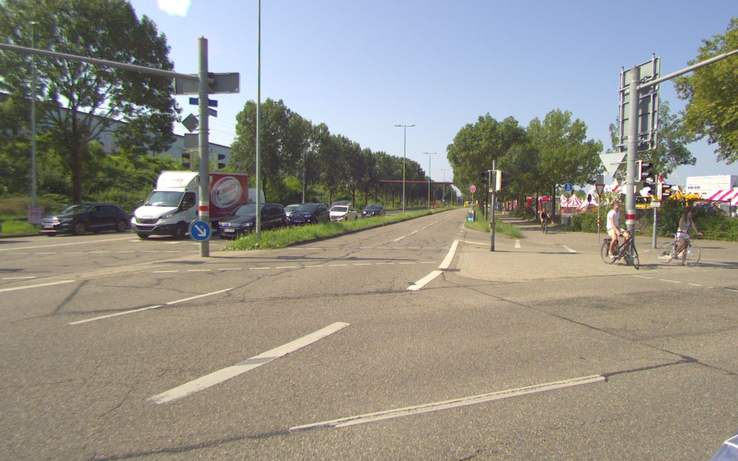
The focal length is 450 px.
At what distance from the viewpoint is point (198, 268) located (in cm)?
1104

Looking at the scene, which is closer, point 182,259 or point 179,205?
point 182,259

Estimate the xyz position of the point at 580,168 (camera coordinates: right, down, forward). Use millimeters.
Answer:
(16681, -4706, 34731)

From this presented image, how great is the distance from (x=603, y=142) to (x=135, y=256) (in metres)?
35.6

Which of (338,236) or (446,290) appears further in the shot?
(338,236)

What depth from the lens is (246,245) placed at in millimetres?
16343

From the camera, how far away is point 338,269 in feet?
36.4

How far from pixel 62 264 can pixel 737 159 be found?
3261 cm

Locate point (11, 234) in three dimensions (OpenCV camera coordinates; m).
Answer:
(-16.50, 0.16, 21.10)

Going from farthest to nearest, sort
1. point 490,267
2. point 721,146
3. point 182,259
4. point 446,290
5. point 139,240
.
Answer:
1. point 721,146
2. point 139,240
3. point 182,259
4. point 490,267
5. point 446,290

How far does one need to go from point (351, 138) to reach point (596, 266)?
62.4 meters

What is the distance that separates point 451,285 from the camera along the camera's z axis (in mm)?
9134

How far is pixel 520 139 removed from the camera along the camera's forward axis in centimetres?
3227

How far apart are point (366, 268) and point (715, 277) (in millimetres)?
8479

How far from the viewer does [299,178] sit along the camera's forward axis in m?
60.2

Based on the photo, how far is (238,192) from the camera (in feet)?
78.4

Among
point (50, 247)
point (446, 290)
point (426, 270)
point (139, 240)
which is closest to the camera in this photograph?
point (446, 290)

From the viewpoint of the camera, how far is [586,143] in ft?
115

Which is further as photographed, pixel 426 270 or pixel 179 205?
pixel 179 205

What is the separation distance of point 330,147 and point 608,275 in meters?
52.5

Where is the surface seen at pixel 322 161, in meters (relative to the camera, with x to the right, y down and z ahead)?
(-6.16, -8.88, 59.71)

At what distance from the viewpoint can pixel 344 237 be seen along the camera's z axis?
21.8m

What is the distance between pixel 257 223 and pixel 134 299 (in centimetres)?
986
